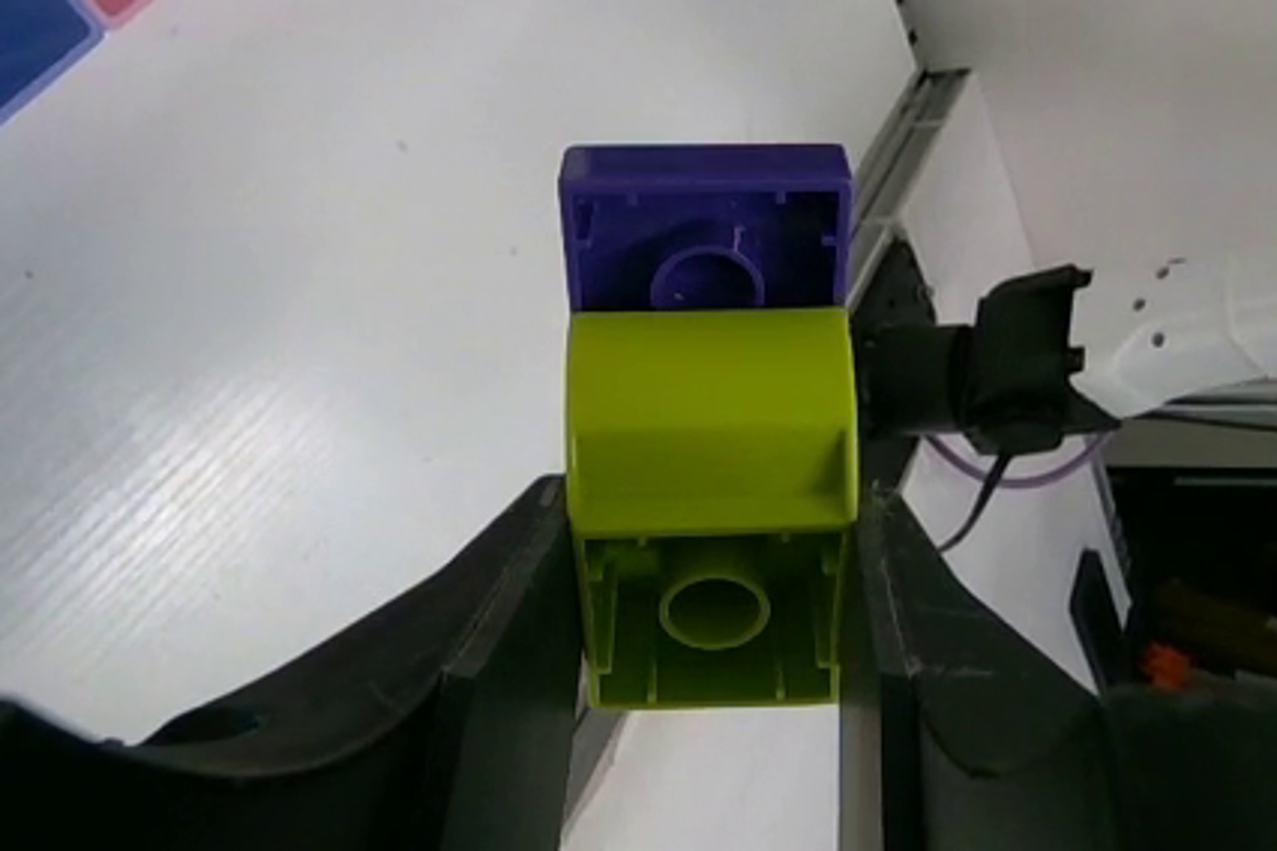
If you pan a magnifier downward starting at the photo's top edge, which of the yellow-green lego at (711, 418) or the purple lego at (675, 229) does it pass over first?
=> the purple lego
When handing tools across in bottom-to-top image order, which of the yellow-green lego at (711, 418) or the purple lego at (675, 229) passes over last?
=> the purple lego
